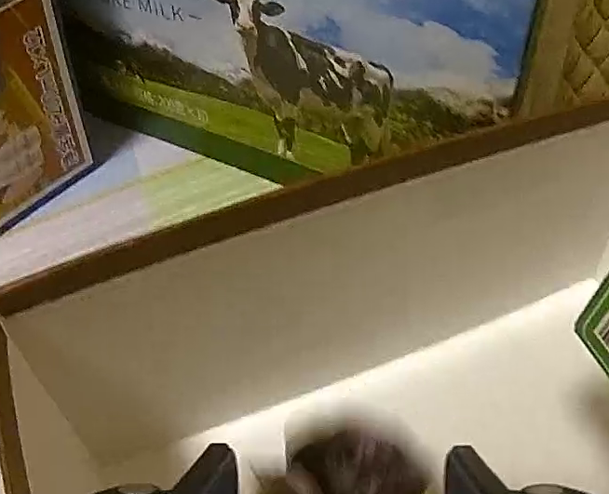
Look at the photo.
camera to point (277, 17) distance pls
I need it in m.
0.282 m.
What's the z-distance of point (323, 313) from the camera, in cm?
24.1 cm.
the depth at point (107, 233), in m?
0.345 m.
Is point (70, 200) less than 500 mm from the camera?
Yep.
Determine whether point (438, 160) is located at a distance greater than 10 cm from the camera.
Yep.
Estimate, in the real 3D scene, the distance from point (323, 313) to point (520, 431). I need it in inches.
3.9 in.
